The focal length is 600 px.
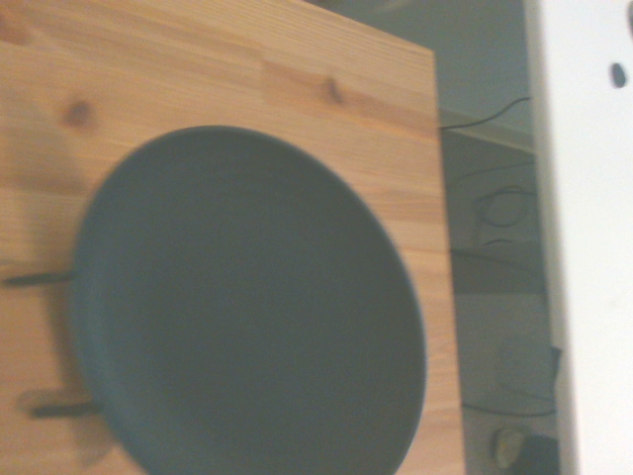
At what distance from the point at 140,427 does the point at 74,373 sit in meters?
0.049

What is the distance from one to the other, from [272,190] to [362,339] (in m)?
0.103

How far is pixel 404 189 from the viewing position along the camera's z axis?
0.499 meters

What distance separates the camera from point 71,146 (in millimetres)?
340

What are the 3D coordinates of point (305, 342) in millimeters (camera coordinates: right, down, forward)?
(-5, 58, 352)

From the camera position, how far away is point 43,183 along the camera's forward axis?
0.330m

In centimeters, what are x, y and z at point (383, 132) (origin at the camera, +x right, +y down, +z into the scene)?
(5.7, -9.2, 48.9)

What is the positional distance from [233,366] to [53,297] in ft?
0.347

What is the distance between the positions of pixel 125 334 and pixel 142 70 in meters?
0.161

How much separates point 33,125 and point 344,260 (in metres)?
0.190

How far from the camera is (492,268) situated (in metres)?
0.823

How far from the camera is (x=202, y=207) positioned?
338mm

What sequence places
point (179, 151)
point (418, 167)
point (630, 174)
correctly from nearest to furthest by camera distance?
point (179, 151)
point (418, 167)
point (630, 174)

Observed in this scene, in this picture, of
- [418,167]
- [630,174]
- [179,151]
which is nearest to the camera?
[179,151]

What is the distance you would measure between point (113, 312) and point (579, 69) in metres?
0.556

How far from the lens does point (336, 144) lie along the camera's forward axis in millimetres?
459

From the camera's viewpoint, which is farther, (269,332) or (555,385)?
(555,385)

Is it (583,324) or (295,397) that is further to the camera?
(583,324)

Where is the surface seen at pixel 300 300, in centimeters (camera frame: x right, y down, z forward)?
(-0.8, 3.3, 35.6)

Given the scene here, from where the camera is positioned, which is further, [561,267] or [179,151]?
[561,267]

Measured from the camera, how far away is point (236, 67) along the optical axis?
0.410 metres

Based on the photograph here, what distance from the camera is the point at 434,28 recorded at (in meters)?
1.142

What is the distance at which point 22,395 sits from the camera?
318 millimetres
